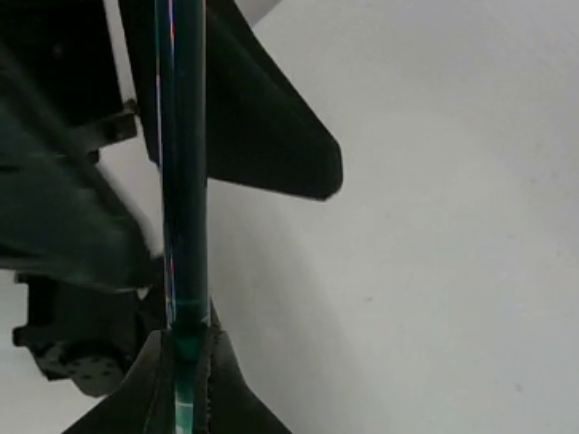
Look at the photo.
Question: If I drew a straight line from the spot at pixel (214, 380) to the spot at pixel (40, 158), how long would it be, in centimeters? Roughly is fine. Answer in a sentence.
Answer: The straight-line distance between the spot at pixel (214, 380) and the spot at pixel (40, 158) is 5 centimeters.

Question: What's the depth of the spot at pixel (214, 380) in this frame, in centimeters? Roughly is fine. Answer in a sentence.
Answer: The distance from the camera to the spot at pixel (214, 380) is 11 centimeters.

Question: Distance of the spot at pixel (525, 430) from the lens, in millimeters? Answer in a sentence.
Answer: The depth of the spot at pixel (525, 430) is 355 millimeters.

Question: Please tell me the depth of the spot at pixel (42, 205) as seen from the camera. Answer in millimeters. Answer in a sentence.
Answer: The estimated depth of the spot at pixel (42, 205) from the camera is 124 millimeters.

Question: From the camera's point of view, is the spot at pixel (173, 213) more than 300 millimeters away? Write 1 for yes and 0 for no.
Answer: 0

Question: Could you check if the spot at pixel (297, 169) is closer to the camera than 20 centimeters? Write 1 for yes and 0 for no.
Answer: 1

